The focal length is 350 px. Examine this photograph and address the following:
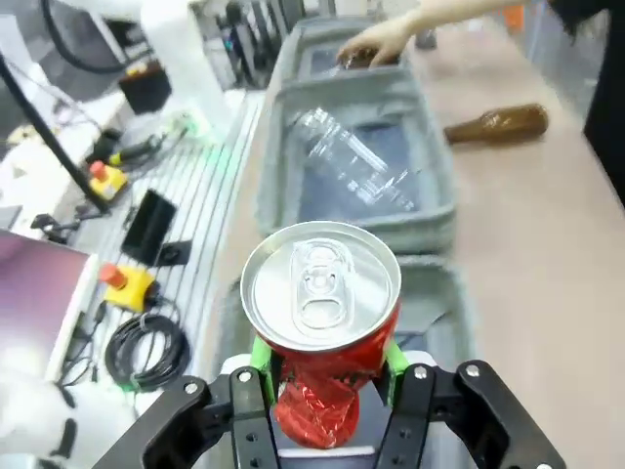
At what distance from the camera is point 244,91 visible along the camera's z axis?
98.9 centimetres

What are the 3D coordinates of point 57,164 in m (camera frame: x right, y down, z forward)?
(-0.733, -0.223, 0.813)

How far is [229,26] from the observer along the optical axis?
1.983m

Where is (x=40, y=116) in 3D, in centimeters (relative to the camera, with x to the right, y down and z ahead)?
(-45.1, -20.8, 43.7)

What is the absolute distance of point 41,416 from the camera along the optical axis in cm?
29.4

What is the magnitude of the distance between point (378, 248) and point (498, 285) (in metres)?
0.312

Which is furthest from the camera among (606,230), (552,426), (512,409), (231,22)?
(231,22)

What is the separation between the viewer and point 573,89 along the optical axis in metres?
1.854

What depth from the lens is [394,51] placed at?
22.17 inches

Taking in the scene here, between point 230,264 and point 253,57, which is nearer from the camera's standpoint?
point 230,264

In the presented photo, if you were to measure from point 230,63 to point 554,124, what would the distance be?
217.8cm

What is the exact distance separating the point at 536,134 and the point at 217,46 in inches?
87.13

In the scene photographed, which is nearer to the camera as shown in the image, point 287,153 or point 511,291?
point 511,291

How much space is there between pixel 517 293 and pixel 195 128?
2.686ft

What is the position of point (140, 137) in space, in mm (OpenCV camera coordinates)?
(-513, -311, 934)

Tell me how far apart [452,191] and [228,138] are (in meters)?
0.673

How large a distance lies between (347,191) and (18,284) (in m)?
0.690

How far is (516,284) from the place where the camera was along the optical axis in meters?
0.365

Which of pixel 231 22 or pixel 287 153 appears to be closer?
pixel 287 153

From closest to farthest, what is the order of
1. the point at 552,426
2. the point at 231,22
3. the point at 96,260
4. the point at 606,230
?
the point at 552,426, the point at 606,230, the point at 96,260, the point at 231,22

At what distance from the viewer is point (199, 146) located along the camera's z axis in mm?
866

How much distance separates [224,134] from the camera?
2.858 ft

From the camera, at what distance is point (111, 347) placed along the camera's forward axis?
0.542m
